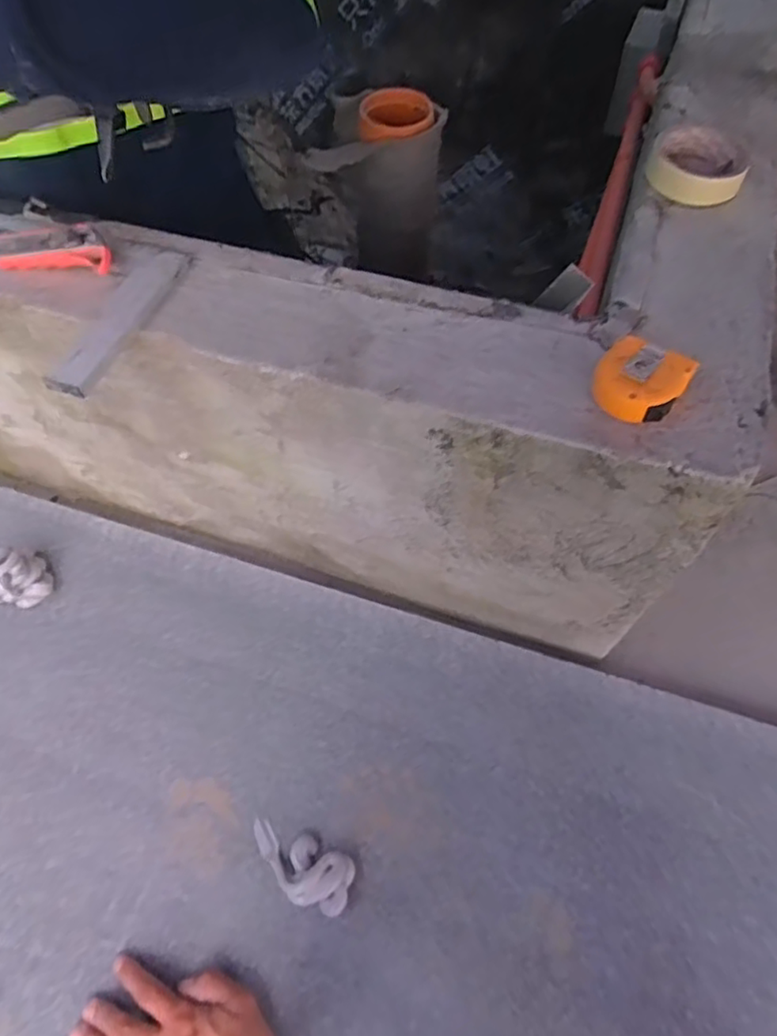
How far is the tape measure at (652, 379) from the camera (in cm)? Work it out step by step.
Endpoints: (598, 361), (682, 395)
Actual size: about 6.3 cm
Apparent size = sqrt((682 - 598)^2 + (395 - 361)^2) = 91 px
Focal length: about 610 px
Depth = focal length * actual size / apparent size = 610 * 6.3 / 91 = 42.2 cm
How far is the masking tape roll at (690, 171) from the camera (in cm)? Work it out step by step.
Endpoints: (645, 166), (748, 166)
Actual size: about 9.4 cm
Apparent size = 748 - 645 = 103 px
Depth = focal length * actual size / apparent size = 610 * 9.4 / 103 = 55.7 cm
